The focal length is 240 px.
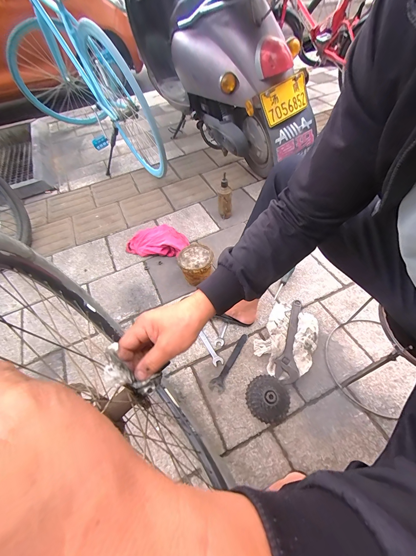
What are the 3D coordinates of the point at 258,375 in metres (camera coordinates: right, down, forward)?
(0.153, 0.295, 0.728)

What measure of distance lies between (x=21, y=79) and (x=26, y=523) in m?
2.271

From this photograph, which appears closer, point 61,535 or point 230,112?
point 61,535

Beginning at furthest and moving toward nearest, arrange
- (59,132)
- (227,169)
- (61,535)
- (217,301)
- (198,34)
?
1. (59,132)
2. (227,169)
3. (198,34)
4. (217,301)
5. (61,535)

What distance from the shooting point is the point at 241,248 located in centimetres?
38.4

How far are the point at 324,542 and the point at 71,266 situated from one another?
1132 mm

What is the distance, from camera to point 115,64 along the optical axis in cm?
120.8

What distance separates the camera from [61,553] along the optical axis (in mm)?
69

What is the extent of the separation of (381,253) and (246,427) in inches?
21.43

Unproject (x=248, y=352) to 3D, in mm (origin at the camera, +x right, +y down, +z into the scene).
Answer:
(132, 239, 774)

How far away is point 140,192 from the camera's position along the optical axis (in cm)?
132.4

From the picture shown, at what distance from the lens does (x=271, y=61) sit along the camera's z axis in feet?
2.761

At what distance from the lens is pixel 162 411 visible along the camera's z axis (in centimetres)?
62.3

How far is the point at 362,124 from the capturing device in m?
0.234

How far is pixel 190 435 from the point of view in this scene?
0.585 meters

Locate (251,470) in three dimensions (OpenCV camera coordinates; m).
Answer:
(0.110, 0.482, 0.600)

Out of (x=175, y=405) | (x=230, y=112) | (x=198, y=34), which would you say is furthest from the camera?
(x=230, y=112)

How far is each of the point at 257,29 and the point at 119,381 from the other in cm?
116.9

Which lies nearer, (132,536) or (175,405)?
(132,536)

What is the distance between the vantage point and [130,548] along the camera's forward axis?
0.073 m

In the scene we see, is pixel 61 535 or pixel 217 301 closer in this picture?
pixel 61 535

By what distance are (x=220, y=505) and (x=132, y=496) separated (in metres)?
0.034

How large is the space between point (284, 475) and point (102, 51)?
5.515 ft
